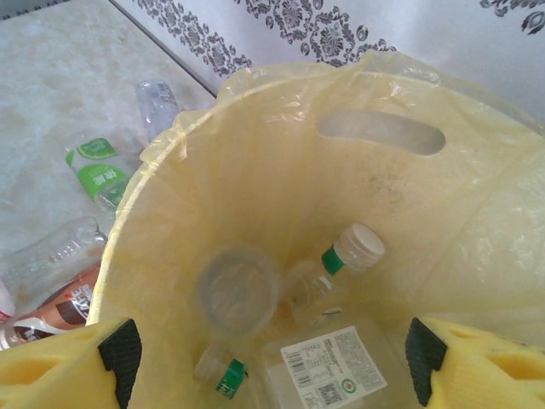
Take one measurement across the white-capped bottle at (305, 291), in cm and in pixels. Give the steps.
Actual size ≈ 13.9 cm
Opposite edges: (267, 327), (371, 231)
Apparent size = √((371 - 267)² + (327 - 231)²) = 142 px
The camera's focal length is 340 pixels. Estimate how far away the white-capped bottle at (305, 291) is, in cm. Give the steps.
Distance from the camera = focal length × actual size / apparent size = 340 × 13.9 / 142 = 33.3 cm
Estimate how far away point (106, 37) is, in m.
0.599
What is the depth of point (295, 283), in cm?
33.6
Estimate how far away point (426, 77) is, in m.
0.196
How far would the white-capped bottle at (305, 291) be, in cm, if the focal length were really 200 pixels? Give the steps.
Distance from the camera = focal length × actual size / apparent size = 200 × 13.9 / 142 = 19.6 cm
